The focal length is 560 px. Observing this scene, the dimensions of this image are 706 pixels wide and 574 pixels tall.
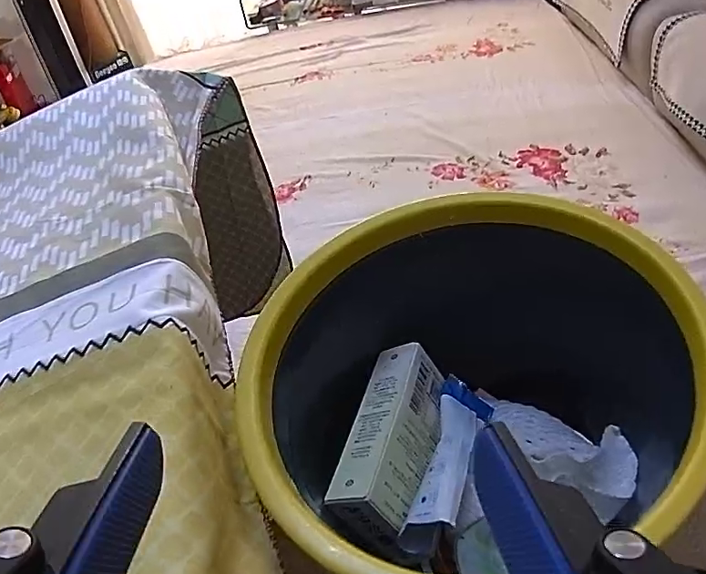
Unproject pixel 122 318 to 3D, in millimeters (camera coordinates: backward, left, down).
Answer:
(-239, 104, 14)

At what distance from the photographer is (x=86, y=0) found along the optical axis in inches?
90.04

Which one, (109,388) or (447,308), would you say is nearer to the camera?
(109,388)

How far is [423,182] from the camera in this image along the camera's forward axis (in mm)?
1172

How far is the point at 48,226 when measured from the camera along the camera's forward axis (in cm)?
32.0

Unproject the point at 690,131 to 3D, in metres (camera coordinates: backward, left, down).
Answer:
(-1.016, -0.732, -0.333)

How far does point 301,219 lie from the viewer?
1.158 m

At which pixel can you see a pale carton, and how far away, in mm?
[386,434], 294 mm

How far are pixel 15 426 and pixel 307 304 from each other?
16.2 centimetres

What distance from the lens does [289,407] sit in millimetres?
280

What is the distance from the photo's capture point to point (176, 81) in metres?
0.469

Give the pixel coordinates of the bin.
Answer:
[480, 398]

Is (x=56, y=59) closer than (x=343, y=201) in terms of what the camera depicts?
No

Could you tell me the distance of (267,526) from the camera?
0.711 feet

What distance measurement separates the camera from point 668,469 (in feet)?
0.759

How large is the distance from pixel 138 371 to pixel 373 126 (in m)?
1.273

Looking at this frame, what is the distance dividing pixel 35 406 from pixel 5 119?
87.80 inches

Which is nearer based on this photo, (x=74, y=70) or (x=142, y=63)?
(x=74, y=70)

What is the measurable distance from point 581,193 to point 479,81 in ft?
1.969
